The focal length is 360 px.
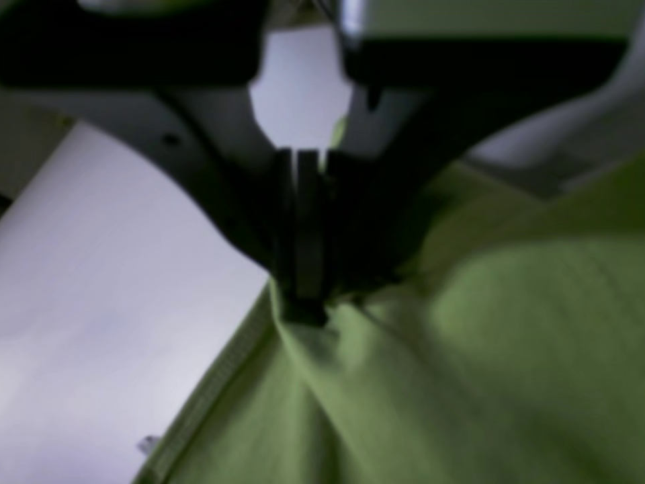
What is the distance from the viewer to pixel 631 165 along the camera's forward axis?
8.5 cm

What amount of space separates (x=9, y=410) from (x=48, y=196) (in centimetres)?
36.0

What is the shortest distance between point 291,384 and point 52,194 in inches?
20.32

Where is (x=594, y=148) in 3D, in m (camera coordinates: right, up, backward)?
(0.068, 0.023, -0.096)

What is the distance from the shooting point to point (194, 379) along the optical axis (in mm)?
136

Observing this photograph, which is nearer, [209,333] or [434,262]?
[434,262]

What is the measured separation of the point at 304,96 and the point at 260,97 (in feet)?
0.157

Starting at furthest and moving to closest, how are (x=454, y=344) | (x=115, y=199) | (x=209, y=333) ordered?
1. (x=115, y=199)
2. (x=209, y=333)
3. (x=454, y=344)

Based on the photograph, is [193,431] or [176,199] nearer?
[193,431]

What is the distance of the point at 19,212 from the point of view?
0.549m

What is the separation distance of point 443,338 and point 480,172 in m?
0.051

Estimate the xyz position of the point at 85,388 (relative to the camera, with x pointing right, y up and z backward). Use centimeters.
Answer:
(-12.0, -7.4, -17.7)

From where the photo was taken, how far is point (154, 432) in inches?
5.28

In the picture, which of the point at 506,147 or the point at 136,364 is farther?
the point at 136,364

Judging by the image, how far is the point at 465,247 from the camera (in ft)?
0.322

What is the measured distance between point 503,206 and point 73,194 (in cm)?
45.1

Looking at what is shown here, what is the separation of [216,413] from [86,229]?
0.272m

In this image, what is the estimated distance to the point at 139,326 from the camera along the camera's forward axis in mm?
179

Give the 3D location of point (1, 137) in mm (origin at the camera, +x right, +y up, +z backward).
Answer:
(-1354, 440, -1452)

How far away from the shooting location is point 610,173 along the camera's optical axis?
0.087 m

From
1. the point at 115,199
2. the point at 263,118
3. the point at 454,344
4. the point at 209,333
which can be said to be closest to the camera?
the point at 454,344

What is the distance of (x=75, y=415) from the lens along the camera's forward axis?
17.1 cm

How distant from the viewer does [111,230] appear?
10.67 inches
